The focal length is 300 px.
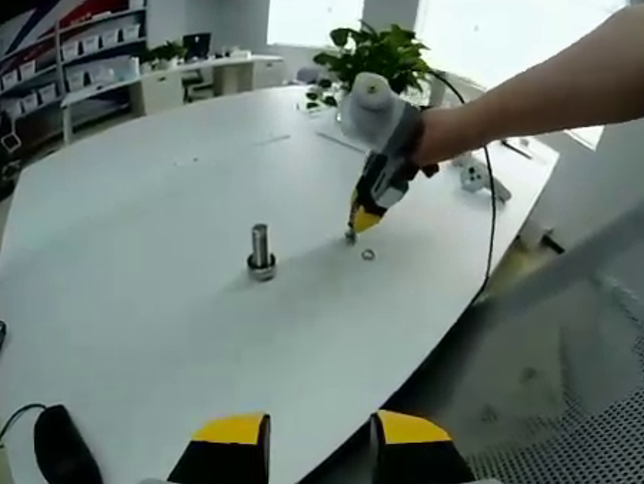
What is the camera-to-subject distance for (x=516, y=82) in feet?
0.799

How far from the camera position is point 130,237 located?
1.313 feet

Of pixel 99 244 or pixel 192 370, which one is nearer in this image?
pixel 192 370

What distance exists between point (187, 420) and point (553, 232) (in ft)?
8.725

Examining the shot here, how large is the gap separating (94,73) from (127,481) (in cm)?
600.9

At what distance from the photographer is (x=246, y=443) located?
0.076 metres

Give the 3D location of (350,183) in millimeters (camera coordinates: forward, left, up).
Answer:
(574, -55, 113)

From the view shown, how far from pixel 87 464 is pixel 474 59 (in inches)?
121.72

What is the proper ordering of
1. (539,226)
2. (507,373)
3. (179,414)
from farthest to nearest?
(539,226)
(507,373)
(179,414)

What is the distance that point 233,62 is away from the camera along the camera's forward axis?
3.053m

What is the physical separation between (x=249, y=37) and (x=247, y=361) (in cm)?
521.8

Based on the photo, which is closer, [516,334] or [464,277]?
[516,334]

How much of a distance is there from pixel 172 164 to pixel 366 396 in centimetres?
59.8

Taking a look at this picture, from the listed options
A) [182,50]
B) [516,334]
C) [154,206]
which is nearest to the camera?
[516,334]

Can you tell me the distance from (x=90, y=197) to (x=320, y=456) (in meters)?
0.622

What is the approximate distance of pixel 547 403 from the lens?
18.4 centimetres

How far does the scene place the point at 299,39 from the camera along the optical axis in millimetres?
3507

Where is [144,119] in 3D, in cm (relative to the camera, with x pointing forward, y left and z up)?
(91.1, 63.7, 47.4)

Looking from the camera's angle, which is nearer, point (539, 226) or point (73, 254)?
point (73, 254)

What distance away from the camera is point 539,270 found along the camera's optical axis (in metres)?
0.308

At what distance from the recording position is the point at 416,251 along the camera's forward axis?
0.431 m

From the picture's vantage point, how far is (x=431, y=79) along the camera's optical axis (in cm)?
113.5

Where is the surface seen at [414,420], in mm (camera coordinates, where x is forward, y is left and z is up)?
(87, -33, -60)
